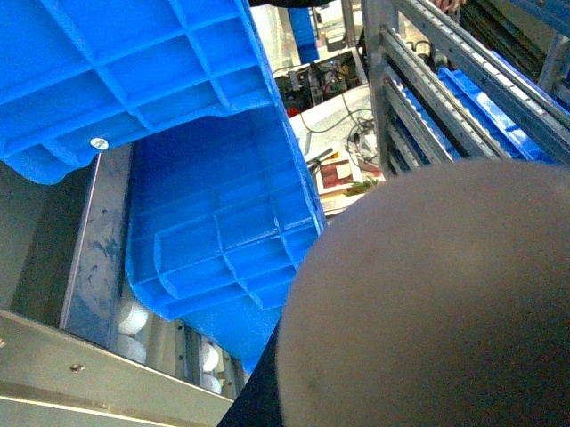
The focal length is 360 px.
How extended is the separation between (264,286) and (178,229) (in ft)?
0.278

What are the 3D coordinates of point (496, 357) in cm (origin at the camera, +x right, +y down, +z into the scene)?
(3.4, 2.3, 6.0)

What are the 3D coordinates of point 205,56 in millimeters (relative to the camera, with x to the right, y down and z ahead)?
(-44, -82, 179)

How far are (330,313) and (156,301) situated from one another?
0.248m

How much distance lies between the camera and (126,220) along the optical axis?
0.298m

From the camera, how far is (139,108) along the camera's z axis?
0.642 feet

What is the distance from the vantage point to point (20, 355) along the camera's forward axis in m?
0.186

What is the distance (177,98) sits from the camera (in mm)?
196

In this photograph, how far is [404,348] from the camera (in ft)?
0.218

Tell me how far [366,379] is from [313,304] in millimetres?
21

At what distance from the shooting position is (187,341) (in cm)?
36.5

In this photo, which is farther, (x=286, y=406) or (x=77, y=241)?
(x=77, y=241)

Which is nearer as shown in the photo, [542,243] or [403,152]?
[542,243]

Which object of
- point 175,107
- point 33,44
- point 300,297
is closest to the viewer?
point 300,297

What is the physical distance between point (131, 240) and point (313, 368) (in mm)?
258

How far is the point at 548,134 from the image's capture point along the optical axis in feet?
1.561

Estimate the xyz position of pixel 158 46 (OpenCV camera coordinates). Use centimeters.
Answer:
(-6.4, -8.3, 17.0)

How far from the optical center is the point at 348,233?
88 mm

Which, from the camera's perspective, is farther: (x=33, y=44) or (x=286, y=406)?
(x=33, y=44)

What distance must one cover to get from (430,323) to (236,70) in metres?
0.168

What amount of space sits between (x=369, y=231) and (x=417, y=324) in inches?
0.98

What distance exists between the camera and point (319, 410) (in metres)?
0.073

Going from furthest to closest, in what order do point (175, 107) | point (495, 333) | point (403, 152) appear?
point (403, 152) > point (175, 107) > point (495, 333)
